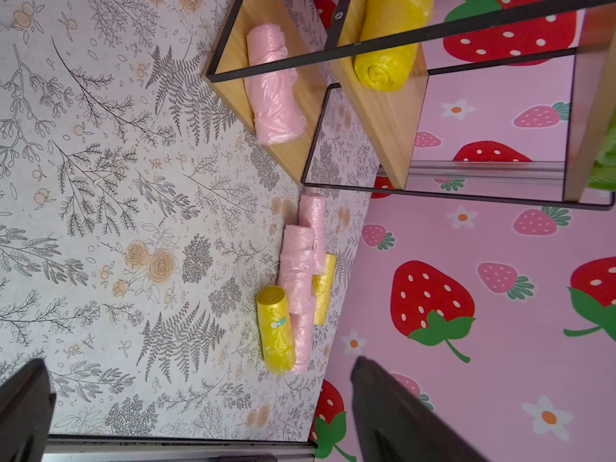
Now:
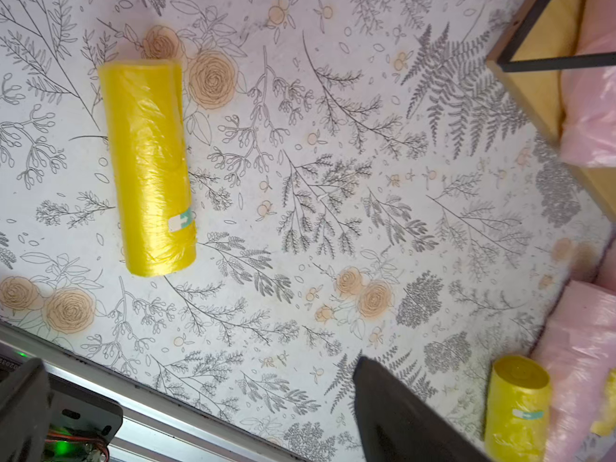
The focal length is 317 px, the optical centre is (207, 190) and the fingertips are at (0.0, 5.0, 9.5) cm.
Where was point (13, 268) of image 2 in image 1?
out of view
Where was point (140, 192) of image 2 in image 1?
out of view
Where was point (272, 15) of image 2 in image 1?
[17, 19]
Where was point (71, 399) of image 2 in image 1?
out of view
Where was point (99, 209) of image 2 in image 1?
out of view
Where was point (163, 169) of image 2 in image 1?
out of view
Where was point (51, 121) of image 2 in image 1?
out of view
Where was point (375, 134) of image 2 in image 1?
[133, 126]
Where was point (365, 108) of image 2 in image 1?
[120, 105]
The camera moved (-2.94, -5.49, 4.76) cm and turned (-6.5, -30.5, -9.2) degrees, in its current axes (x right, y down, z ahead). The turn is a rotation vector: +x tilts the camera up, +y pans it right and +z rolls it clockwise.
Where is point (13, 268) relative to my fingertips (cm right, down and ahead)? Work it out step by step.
In image 1: out of view, so can't triangulate
Estimated depth: about 23.4 cm
Right of the camera: about -14.2 cm
Down from the camera: about 5.3 cm
From the fingertips = (right, down, depth) - fingertips = (-14.2, 5.3, 23.4) - (0.0, 5.0, 9.5) = (-14.2, 0.3, 13.9) cm
Would closing now pinch that exact spot? no
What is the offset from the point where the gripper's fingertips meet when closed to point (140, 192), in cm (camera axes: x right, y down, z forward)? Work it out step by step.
In image 1: out of view, so can't triangulate
Estimated depth: about 19.7 cm
Right of the camera = (x - centre x) * depth / focal length = (140 - 207) * 19.7 / 317 = -4.2 cm
Down from the camera = (y - centre y) * depth / focal length = (192 - 190) * 19.7 / 317 = 0.1 cm
From the fingertips = (right, down, depth) - fingertips = (-4.2, 0.1, 19.7) - (0.0, 5.0, 9.5) = (-4.2, -4.9, 10.2) cm
Would closing now pinch that exact spot? no
